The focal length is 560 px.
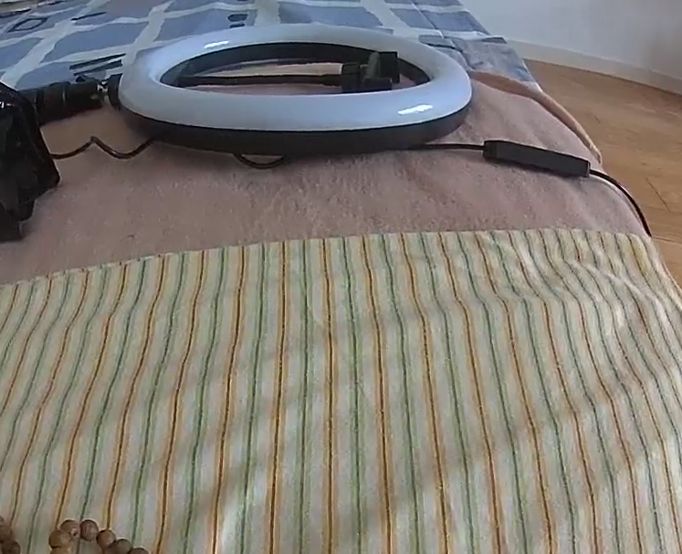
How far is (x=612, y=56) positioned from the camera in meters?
1.49

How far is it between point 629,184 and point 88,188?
3.331 ft

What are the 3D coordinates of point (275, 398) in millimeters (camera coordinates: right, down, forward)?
(-23, 43, 196)

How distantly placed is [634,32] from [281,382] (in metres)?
1.74

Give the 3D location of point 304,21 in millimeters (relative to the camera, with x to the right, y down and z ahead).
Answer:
(-32, -304, 614)

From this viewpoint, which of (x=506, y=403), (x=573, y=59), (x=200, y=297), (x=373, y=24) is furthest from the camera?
(x=573, y=59)

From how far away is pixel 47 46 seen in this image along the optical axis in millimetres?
629

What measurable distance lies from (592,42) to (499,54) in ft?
3.94

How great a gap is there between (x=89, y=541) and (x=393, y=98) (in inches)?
11.09

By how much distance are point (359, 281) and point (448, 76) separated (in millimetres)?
212

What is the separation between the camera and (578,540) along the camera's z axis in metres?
0.16

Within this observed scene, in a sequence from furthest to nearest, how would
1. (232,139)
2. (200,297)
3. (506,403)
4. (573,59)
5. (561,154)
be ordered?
1. (573,59)
2. (561,154)
3. (232,139)
4. (200,297)
5. (506,403)

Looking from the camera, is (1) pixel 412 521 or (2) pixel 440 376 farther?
(2) pixel 440 376

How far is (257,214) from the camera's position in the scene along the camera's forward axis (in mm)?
288

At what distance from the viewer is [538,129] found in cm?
39.0

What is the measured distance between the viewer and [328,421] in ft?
0.62

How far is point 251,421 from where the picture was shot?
0.19 meters

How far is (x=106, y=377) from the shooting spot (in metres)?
0.20

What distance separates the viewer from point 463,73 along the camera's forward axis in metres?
0.39

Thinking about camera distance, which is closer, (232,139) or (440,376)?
(440,376)

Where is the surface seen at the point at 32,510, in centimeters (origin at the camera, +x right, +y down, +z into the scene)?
(-10.5, 7.6, 15.8)

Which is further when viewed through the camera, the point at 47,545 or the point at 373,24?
the point at 373,24
